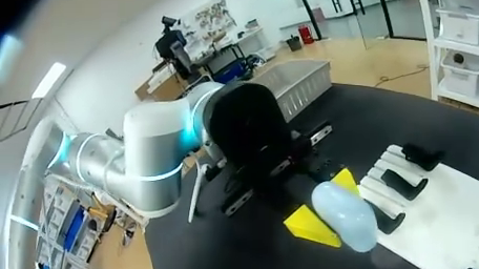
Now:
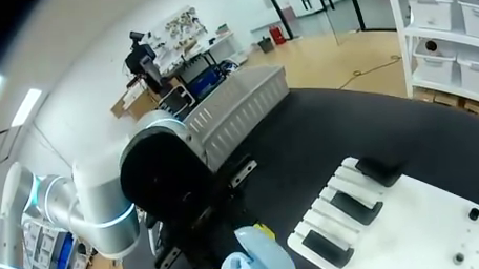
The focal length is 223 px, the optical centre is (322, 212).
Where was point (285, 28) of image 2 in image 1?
[314, 29]
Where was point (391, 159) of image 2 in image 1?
[431, 148]
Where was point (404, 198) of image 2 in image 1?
[442, 181]
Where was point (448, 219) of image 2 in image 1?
[477, 201]
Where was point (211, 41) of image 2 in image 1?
[240, 34]
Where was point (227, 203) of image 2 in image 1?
[306, 158]
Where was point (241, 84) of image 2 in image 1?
[282, 75]
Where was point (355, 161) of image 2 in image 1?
[399, 148]
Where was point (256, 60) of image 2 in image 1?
[284, 57]
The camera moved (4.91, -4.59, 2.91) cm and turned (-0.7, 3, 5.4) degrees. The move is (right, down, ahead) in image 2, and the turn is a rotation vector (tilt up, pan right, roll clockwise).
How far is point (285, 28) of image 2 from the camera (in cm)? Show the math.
Match in image 1: (314, 29)
Lens distortion: too large to triangulate
Depth by eye ≈ 307.1 cm
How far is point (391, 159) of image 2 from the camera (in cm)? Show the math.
Match in image 1: (431, 148)
Lens distortion: too large to triangulate
Depth by eye ≈ 30.6 cm
